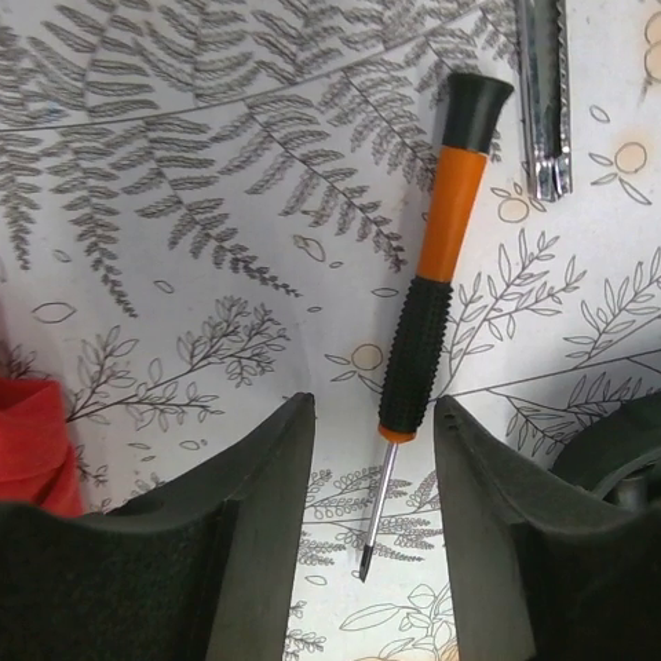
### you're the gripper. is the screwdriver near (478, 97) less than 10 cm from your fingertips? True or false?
true

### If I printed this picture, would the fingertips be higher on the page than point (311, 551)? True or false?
true

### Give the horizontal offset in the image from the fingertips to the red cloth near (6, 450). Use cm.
left by 8.3 cm

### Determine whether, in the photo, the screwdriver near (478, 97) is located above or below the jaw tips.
above

